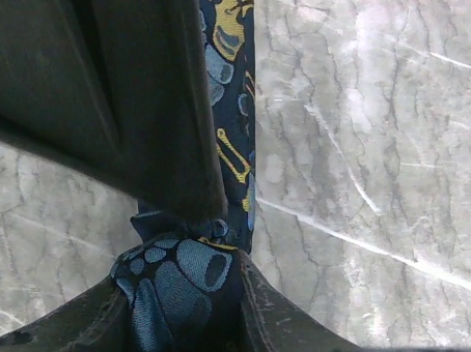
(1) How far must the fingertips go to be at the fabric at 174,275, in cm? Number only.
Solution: 3.4
